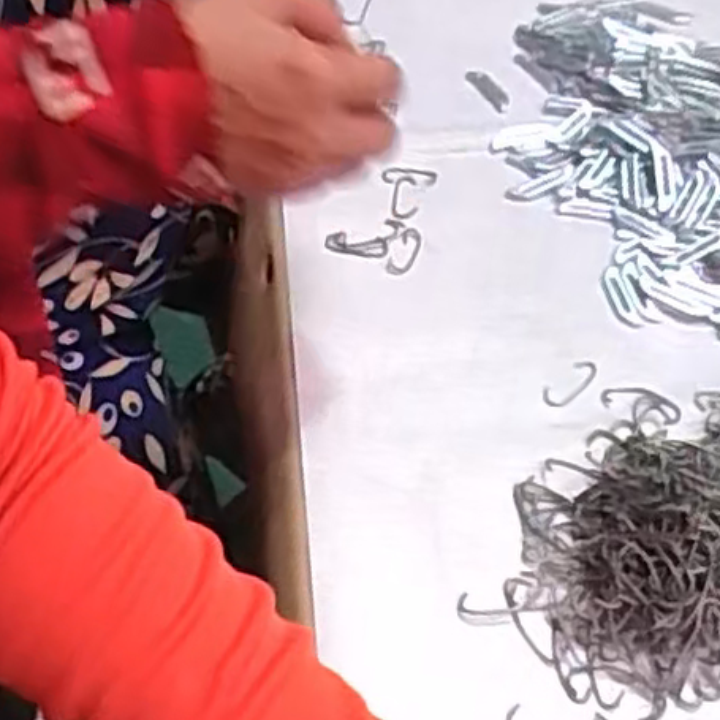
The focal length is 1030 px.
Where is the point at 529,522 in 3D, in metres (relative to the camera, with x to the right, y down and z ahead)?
(0.073, 0.070, 0.438)

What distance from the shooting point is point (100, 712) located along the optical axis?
0.31 meters

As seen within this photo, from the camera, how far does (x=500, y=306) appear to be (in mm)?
523

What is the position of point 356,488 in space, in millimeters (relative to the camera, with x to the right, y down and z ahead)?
(-1, 57, 457)

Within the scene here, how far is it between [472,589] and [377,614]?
4.1cm

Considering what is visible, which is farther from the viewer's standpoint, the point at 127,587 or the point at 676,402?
the point at 676,402

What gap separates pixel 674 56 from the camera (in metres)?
0.62

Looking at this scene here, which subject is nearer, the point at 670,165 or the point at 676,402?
the point at 676,402

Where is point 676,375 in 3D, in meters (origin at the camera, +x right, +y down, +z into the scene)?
(0.151, 0.008, 0.485)

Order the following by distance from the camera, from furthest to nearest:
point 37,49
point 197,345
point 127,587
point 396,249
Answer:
point 197,345, point 396,249, point 37,49, point 127,587

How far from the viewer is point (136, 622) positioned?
304 mm

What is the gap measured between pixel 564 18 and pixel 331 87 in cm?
32.5

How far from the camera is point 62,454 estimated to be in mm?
330

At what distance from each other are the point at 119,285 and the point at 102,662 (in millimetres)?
396

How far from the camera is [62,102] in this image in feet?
1.30

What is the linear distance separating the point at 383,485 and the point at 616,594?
0.11 metres

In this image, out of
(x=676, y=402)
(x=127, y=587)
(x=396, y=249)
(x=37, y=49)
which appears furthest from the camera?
(x=396, y=249)

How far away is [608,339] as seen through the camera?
504 millimetres

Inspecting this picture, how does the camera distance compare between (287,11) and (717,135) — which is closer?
(287,11)

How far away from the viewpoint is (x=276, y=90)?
40.8 centimetres

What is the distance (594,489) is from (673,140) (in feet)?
0.79

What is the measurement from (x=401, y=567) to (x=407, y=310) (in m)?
0.15

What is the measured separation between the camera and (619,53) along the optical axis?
0.65m
